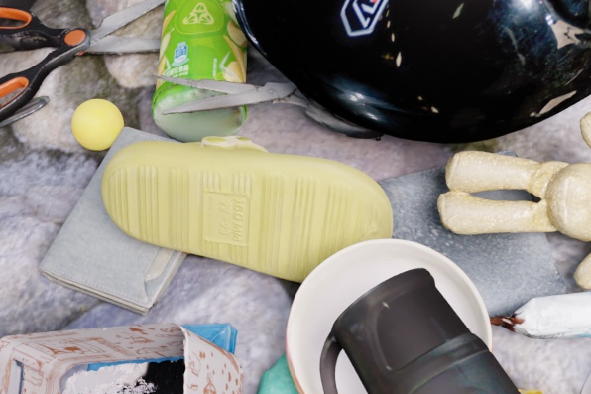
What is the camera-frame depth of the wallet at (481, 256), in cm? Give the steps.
Opposite edges: (397, 176), (545, 295)
Real size across the view ≈ 12.3 cm
Size in pixels = √((545 − 397)² + (295 − 176)²) = 190 px
Focal length ≈ 910 px
Depth = focal length × real size ÷ size in pixels = 910 × 12.3 ÷ 190 = 58.9 cm
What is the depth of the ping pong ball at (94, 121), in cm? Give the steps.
Opposite edges: (70, 125), (124, 125)
Real size across the view ≈ 4.2 cm
Size in pixels = 124 − 70 = 54 px
Depth = focal length × real size ÷ size in pixels = 910 × 4.2 ÷ 54 = 70.8 cm
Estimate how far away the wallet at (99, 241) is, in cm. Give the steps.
Opposite edges: (172, 141), (80, 291)
Real size across the view ≈ 12.8 cm
Size in pixels = √((172 − 80)² + (291 − 141)²) = 176 px
Depth = focal length × real size ÷ size in pixels = 910 × 12.8 ÷ 176 = 66.2 cm
